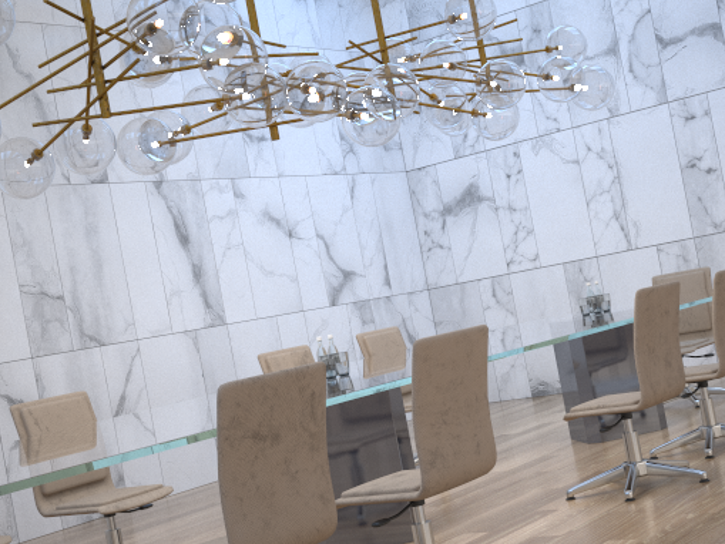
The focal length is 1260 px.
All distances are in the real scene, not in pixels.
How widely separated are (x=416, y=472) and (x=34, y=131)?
5.56m

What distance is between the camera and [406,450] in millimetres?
6123

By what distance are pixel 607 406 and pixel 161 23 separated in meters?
2.89

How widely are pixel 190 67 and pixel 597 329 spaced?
247 centimetres

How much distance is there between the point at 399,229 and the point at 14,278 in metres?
4.71

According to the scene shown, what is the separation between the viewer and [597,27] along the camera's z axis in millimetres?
11697

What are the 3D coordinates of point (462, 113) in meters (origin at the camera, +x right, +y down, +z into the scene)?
(0.60, -0.95, 7.56)

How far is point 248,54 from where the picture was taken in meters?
5.09

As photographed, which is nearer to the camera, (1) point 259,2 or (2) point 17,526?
(2) point 17,526

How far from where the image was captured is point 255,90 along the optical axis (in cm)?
545

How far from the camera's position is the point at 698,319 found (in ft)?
31.4

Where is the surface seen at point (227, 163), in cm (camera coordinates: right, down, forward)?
(-118, -95, 1111)

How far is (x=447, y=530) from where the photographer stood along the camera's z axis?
243 inches

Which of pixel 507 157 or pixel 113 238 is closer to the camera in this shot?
pixel 113 238

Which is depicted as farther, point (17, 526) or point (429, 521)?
point (17, 526)

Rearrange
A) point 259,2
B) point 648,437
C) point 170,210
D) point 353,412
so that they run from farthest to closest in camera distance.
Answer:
point 259,2 → point 170,210 → point 648,437 → point 353,412

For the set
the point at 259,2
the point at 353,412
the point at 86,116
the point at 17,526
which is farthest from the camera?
the point at 259,2

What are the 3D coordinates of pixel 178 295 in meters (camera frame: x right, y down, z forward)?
(-1.50, 0.19, 10.41)

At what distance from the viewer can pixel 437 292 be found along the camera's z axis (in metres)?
13.1

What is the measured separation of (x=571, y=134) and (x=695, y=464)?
580cm

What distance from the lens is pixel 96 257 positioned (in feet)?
32.2

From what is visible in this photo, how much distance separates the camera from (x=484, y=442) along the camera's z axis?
16.0 ft

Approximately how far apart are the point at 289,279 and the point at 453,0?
5224 mm
